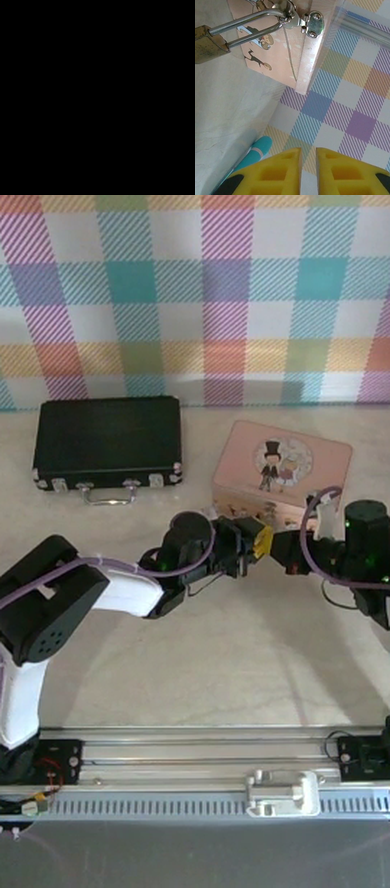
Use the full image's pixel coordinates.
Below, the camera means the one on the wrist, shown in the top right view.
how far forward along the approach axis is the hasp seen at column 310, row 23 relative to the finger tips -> About 54 mm
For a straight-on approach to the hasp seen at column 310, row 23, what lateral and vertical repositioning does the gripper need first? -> 2 mm right / 64 mm up
